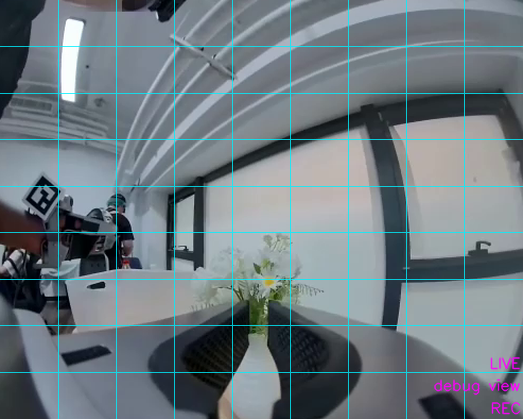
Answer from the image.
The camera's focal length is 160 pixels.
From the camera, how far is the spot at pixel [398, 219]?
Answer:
It's about 615 millimeters away.
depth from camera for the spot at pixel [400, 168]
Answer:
Its depth is about 639 millimeters.
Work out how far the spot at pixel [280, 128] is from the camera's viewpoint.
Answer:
992 millimeters.
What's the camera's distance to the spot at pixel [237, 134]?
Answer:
1038 millimeters, roughly.
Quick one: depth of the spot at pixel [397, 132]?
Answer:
The spot at pixel [397, 132] sits about 669 millimeters away.
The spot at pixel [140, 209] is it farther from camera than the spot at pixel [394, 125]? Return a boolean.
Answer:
true
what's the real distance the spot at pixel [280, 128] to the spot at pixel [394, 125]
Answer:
It comes to 666 millimeters.
